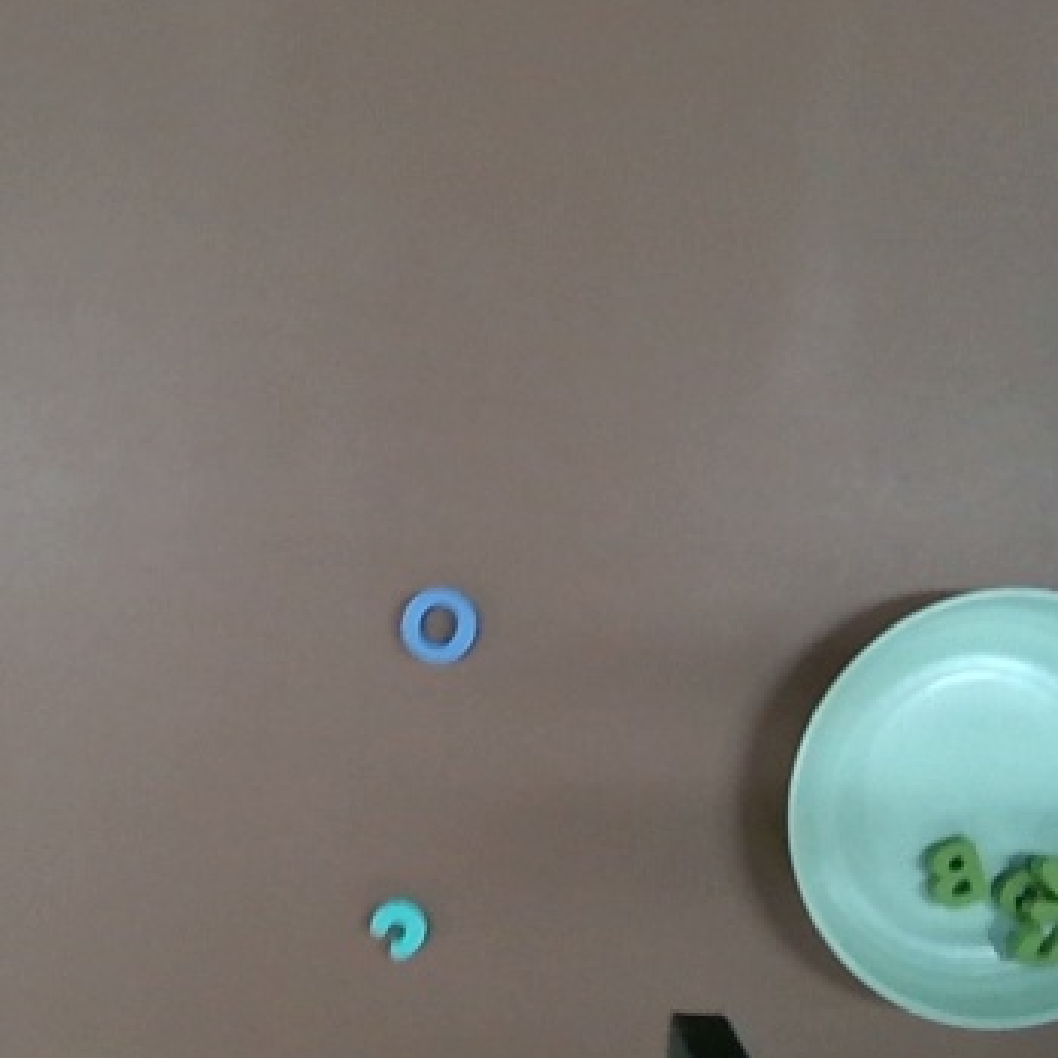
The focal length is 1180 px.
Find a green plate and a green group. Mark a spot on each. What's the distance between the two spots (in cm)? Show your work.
Green plate: pixel (1017, 719), depth ~ 54.1 cm
Green group: pixel (1038, 892), depth ~ 53.8 cm
Offset across the image ~ 8.0 cm
Depth offset = 54.1 - 53.8 = 0.3 cm
Distance = sqrt(offset across the image**2 + depth offset**2) = sqrt(8.0**2 + 0.3**2) = 8.0 cm
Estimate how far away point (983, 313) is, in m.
0.530
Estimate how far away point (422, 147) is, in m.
0.514
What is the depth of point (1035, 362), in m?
0.533
